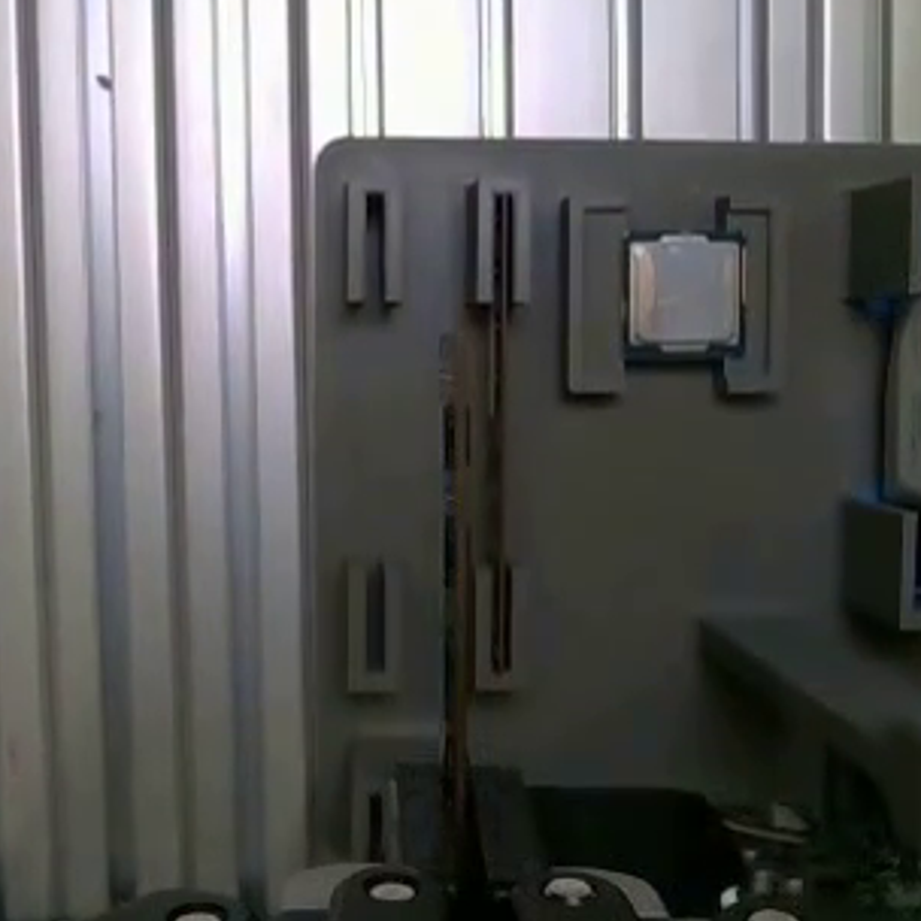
Which side should I shove the small square processor chip at pixel (677,292) from, left or right, so it slides out of the frame across the more distant side edge?
=> right
If you guide a person sharing the camera's view toward the grey fixture plate at pixel (610,571) by clock directions, with 12 straight ahead, is it closer to 3 o'clock or 9 o'clock?
=> 3 o'clock
